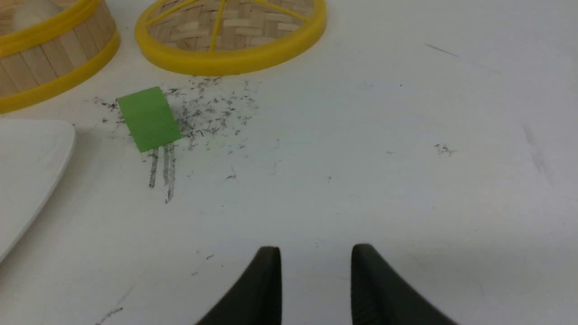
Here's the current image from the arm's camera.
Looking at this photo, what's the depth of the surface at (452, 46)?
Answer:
Roughly 0.37m.
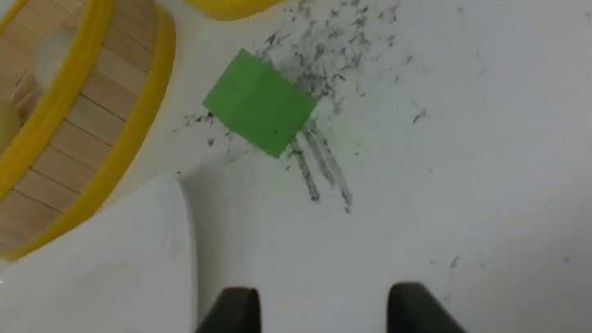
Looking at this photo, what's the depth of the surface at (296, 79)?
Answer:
Roughly 0.37m.
